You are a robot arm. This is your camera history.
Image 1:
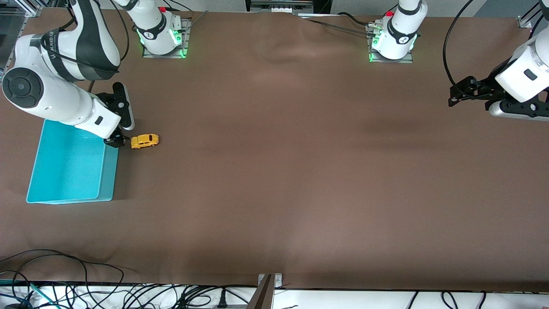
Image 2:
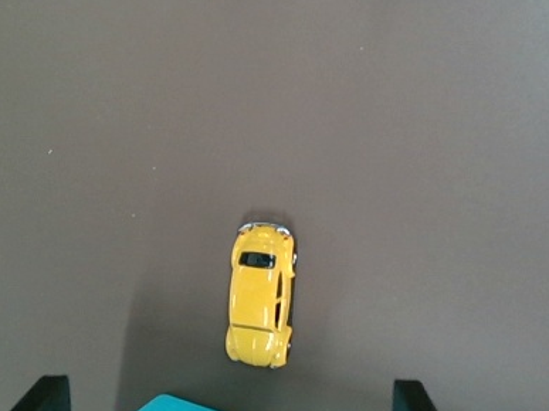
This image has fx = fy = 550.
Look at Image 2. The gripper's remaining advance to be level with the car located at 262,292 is 0.220 meters.
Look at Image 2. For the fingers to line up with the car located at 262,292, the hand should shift 0.005 meters right.
